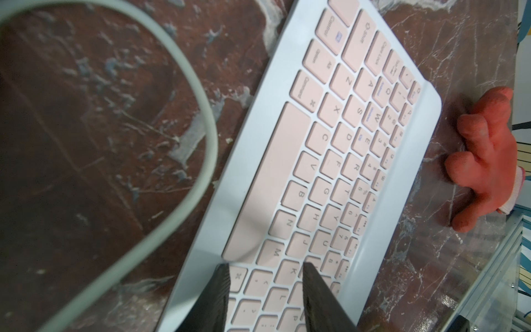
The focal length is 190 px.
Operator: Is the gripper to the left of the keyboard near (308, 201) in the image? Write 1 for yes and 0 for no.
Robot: 1
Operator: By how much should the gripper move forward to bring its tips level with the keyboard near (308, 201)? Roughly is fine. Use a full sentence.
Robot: Along the gripper's pointing direction, the keyboard near (308, 201) lies ahead of the fingertips by 3 cm.
